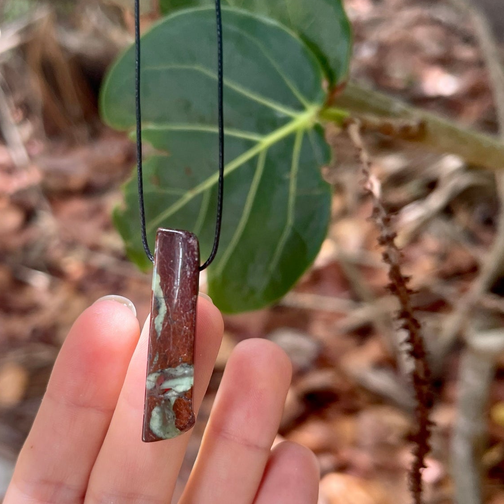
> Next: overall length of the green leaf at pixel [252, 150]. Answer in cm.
13.3 cm
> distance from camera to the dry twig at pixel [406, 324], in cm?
31.5 cm
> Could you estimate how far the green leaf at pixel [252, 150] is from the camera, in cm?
38.1 cm
